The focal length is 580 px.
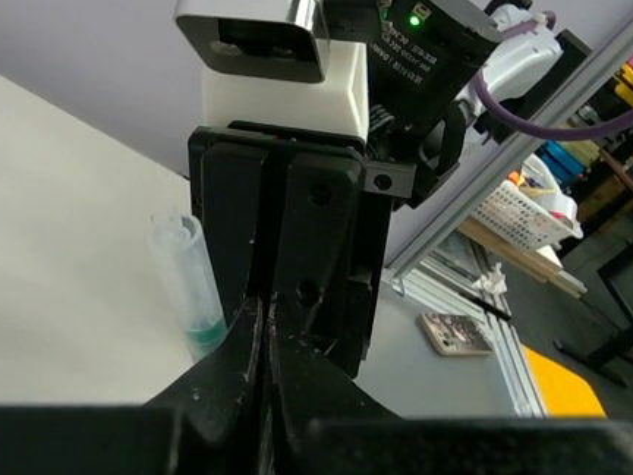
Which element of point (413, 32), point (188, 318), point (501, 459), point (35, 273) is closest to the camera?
point (501, 459)

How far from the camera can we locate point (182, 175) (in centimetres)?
85.1

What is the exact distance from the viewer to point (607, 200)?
4279 mm

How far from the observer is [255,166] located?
0.603 feet

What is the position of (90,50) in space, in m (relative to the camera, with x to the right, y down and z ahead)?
(-0.304, -0.251, 0.745)

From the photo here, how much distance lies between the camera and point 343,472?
3.3 centimetres

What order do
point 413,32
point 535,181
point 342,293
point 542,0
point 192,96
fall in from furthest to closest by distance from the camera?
point 535,181
point 192,96
point 542,0
point 413,32
point 342,293

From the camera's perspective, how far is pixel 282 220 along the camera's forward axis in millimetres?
191

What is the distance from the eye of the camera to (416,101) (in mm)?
249

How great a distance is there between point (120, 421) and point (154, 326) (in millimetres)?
568

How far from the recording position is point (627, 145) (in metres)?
4.386

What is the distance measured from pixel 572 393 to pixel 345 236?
7.141ft

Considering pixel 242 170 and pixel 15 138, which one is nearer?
pixel 242 170

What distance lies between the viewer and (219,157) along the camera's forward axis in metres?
0.186

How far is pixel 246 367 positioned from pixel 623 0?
2.620 ft

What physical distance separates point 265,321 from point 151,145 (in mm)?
754

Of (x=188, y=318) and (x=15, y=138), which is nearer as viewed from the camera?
(x=188, y=318)

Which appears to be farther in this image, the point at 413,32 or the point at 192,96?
the point at 192,96

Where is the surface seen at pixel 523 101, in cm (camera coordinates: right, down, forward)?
(17.7, -11.7, 50.8)

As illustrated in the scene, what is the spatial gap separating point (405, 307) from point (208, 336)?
31.55 inches

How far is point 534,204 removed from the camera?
108.3 cm

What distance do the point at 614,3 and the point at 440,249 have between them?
0.527 metres

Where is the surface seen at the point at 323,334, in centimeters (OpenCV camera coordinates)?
(0.2, 3.6, 21.5)
